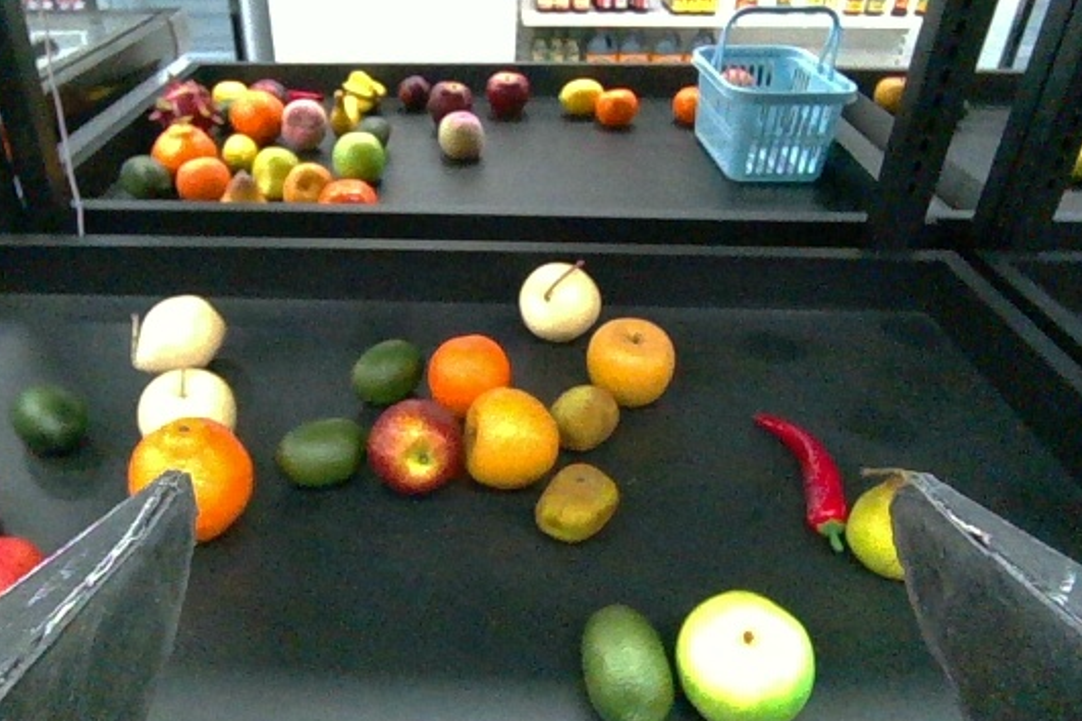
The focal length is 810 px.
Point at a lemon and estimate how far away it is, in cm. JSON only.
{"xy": [871, 536], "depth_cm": 60.7}
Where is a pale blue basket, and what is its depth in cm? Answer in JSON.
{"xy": [767, 133], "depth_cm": 132.8}
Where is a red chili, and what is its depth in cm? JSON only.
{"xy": [826, 500], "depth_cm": 65.8}
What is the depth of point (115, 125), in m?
1.398
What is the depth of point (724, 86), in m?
1.326
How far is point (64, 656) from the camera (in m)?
0.072
